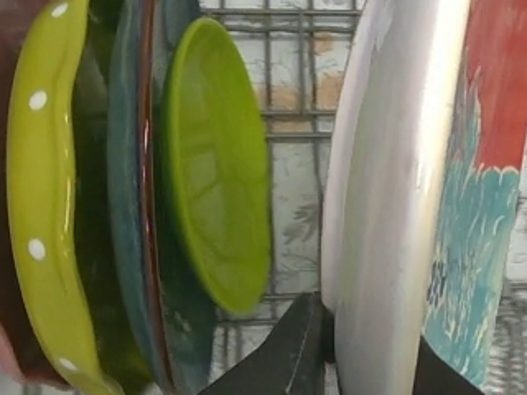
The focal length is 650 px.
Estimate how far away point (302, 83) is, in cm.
42.0
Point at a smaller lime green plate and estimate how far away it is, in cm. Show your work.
Pixel: (214, 129)
Opposite edges: (210, 18), (223, 307)
Apparent size = √((223 - 210)² + (307 - 18)²) = 289 px
Physical size ≈ 14.0 cm
Depth = focal length · physical size / apparent size = 650 · 14.0 / 289 = 31.5 cm
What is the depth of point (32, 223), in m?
0.21
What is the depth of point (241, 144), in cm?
36.5
